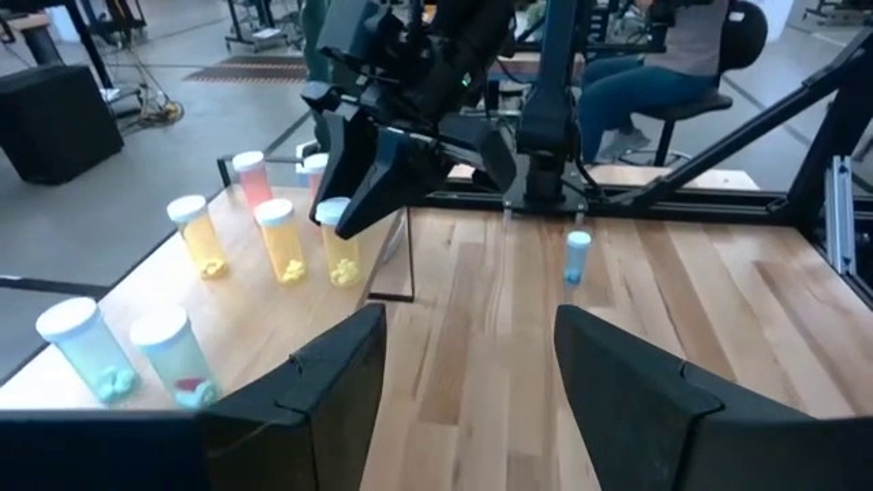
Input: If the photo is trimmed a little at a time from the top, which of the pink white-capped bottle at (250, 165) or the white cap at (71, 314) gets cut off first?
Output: the pink white-capped bottle
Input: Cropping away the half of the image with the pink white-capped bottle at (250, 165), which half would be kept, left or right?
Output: right
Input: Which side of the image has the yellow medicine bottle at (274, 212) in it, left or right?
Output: left
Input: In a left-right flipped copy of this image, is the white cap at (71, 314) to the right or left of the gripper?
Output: right
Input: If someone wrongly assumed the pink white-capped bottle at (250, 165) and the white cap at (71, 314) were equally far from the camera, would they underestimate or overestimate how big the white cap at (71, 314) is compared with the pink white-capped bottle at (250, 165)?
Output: overestimate
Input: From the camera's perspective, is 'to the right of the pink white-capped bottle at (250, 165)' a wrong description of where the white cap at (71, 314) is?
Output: yes
